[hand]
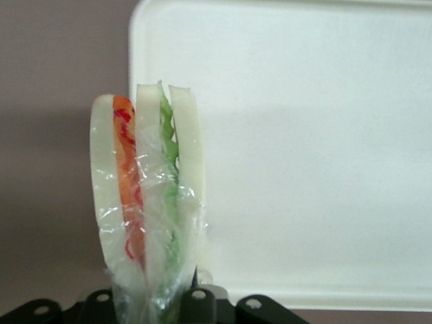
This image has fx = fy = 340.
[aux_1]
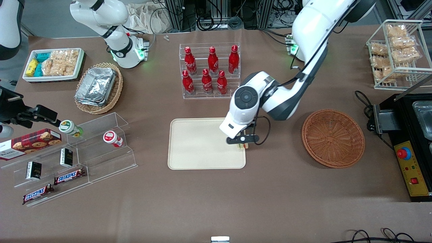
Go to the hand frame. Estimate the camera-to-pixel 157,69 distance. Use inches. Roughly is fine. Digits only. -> 10
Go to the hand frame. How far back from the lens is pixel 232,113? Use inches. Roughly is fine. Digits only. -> 11
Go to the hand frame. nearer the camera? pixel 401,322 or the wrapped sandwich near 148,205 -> wrapped sandwich near 148,205
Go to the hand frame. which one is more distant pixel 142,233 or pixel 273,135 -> pixel 273,135
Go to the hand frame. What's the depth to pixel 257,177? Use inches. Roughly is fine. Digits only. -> 11
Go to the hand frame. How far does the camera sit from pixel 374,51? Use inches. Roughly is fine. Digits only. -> 11
